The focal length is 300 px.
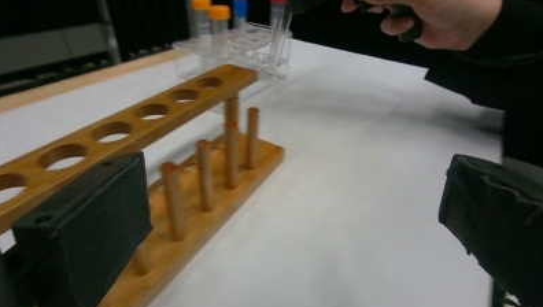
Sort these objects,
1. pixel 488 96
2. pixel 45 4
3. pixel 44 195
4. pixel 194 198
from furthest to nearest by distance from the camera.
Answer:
pixel 45 4, pixel 488 96, pixel 194 198, pixel 44 195

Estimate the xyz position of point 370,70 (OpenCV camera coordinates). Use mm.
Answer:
(176, -147, 528)

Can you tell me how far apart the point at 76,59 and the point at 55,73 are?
15.5 cm

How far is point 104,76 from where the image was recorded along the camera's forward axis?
502 mm

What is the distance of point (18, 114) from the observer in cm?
34.4

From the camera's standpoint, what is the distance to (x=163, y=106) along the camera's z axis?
20.2 cm

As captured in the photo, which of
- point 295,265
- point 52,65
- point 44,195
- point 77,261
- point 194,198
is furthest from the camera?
point 52,65

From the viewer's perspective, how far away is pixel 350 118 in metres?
0.381

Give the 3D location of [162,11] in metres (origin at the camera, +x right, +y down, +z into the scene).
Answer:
(-0.871, -1.134, 2.347)

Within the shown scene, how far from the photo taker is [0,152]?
0.285 meters

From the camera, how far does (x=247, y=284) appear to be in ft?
0.627

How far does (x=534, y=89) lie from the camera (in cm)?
31.4

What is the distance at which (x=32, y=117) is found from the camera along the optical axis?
34.3 cm

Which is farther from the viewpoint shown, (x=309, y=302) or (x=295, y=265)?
(x=295, y=265)

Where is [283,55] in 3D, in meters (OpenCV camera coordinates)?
(0.021, -0.176, 0.533)

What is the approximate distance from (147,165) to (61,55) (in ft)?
5.496

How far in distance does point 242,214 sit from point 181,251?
6.2cm

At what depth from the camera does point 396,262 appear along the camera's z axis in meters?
0.209

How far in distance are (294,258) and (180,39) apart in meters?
2.717

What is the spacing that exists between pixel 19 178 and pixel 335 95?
379mm

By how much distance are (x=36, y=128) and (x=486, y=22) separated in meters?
0.483

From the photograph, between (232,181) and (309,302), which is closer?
(309,302)

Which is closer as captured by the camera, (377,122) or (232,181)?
(232,181)
